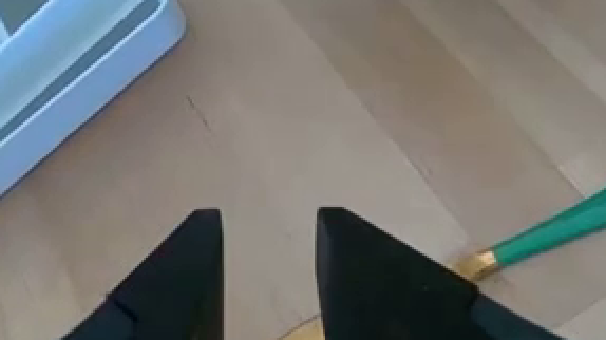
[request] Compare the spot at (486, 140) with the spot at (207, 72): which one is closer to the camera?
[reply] spot at (486, 140)
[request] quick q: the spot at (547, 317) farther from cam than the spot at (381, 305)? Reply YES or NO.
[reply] YES
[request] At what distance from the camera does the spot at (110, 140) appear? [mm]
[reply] 398
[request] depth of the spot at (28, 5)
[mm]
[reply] 446
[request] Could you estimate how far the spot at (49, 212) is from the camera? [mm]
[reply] 397
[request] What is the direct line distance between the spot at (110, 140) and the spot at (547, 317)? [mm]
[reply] 245
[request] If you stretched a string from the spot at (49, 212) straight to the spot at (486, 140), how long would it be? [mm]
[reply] 245
